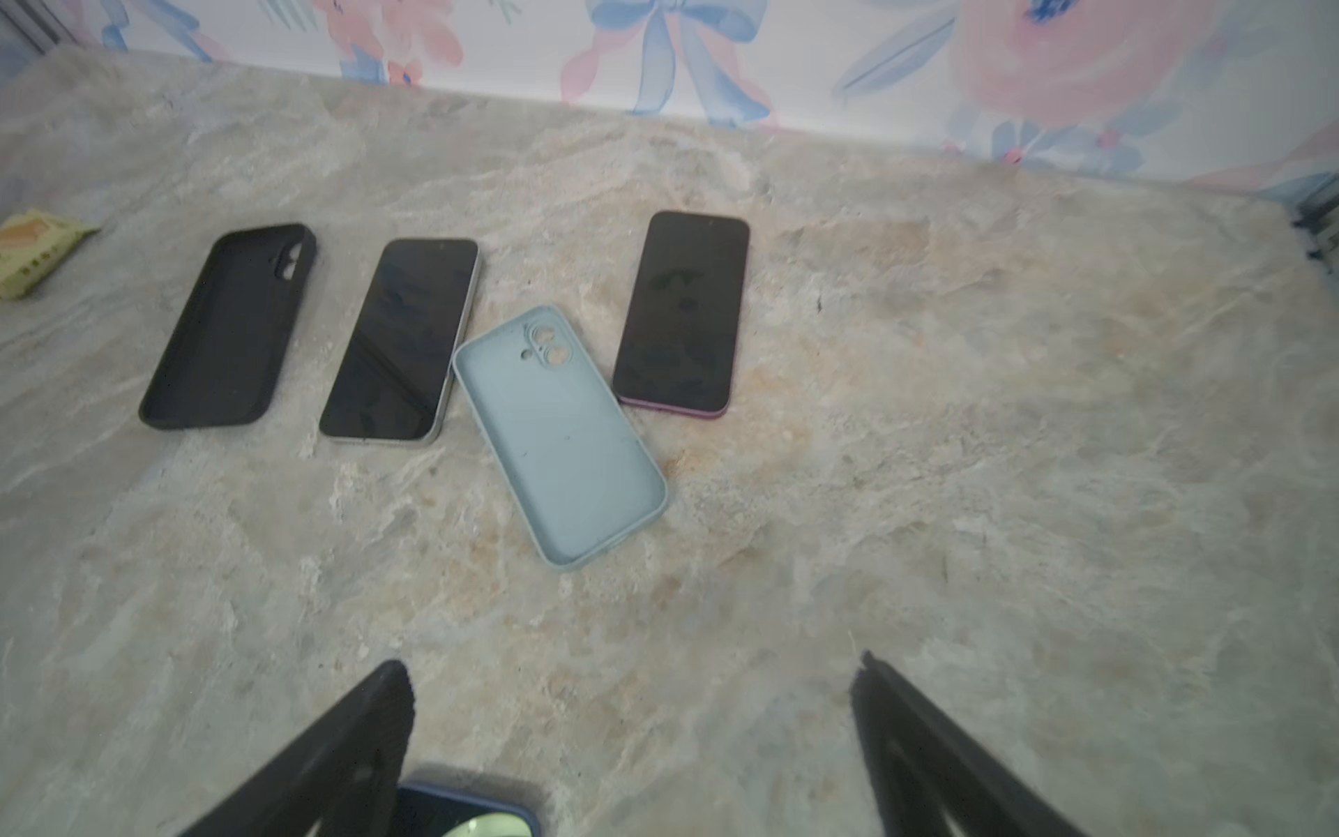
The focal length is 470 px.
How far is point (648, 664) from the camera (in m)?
0.22
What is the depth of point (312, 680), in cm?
22.4
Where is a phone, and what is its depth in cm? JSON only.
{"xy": [681, 329], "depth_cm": 29.7}
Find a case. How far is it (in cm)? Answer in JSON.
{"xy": [579, 466], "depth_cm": 26.7}
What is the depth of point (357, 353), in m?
0.30
